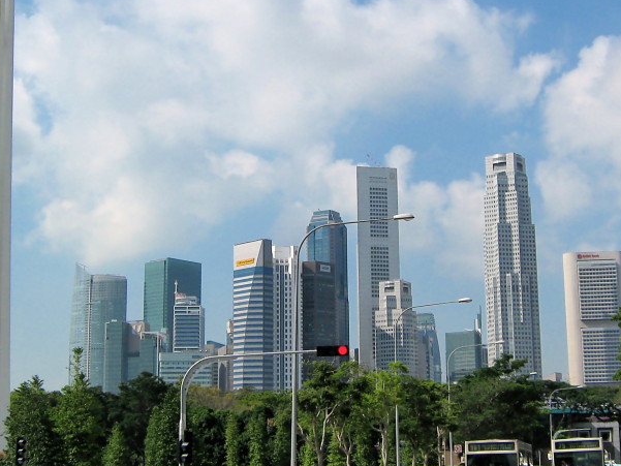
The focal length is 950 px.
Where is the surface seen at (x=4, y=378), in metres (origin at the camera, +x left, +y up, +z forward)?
(21.91, -10.40, 68.35)

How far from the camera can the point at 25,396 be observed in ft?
210

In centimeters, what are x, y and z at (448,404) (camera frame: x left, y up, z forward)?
(-976, -1207, 6794)

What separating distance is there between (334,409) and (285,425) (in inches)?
984

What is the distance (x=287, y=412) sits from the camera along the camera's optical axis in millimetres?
73206

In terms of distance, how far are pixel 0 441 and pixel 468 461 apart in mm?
38010

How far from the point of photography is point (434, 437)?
6896cm

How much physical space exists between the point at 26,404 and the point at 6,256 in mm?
13390

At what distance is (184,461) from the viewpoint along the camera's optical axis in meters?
35.0

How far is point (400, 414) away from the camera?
6153cm

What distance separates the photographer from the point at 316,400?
53.2 m

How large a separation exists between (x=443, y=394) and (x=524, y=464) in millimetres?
22608

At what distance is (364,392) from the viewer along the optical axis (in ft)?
181

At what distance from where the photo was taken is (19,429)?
56.3 m

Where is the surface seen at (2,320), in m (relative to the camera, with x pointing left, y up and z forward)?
(22.06, -6.27, 68.09)

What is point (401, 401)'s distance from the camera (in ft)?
185

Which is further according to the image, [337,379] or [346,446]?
[346,446]

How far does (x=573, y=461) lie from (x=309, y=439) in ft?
66.5

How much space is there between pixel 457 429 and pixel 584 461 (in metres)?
24.4

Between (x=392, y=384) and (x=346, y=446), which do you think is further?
(x=346, y=446)
